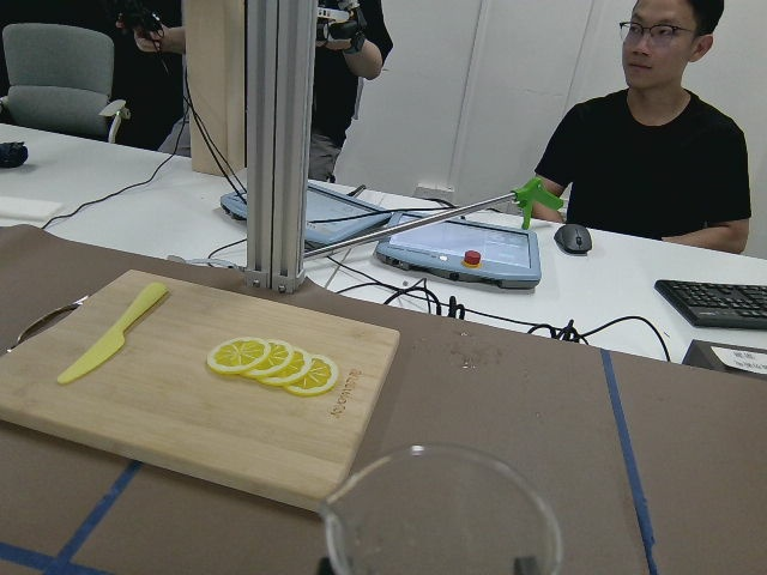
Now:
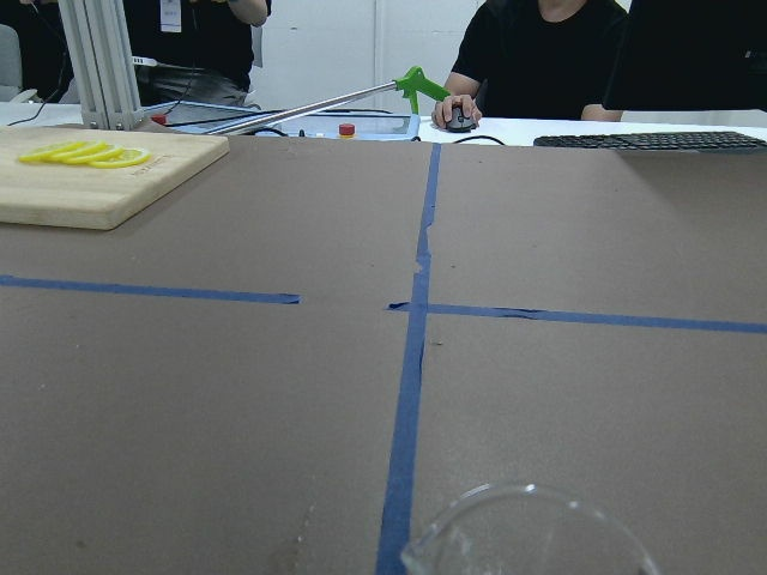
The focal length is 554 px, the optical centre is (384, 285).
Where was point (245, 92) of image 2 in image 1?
[339, 149]
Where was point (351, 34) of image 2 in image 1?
[441, 82]
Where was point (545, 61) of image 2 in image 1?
[659, 171]
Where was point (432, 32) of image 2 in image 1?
[523, 92]
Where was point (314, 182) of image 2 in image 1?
[503, 425]
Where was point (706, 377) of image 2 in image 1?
out of view
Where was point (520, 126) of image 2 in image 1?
[634, 249]
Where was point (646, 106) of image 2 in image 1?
out of view
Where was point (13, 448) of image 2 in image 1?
out of view
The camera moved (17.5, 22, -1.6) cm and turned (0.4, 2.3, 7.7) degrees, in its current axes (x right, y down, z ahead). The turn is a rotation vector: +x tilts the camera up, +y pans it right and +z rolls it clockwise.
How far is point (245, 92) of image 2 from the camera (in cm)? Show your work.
In image 1: (339, 149)
Lens distortion: small
With the camera's turn undone = (339, 149) rotated by (-0.4, -2.3, -7.7) degrees = (299, 161)
Parallax in y = 161 - 92 = 69 px
Pixels from centre = 161 - 285 = -124 px
Depth = (focal length * move down - pixels from centre * move ahead) / parallax = (554 * 22 - (-124) * (-1.6)) / 69 = (12188 - 198.4) / 69 = 11989.6 / 69 = 173.8 cm
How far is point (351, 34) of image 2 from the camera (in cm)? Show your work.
In image 1: (441, 82)
Lens distortion: small
With the camera's turn undone = (441, 82) rotated by (-0.4, -2.3, -7.7) degrees = (391, 83)
Parallax in y = 83 - 34 = 49 px
Pixels from centre = 83 - 285 = -202 px
Depth = (focal length * move down - pixels from centre * move ahead) / parallax = (554 * 22 - (-202) * (-1.6)) / 49 = (12188 - 323.2) / 49 = 11864.8 / 49 = 242.1 cm
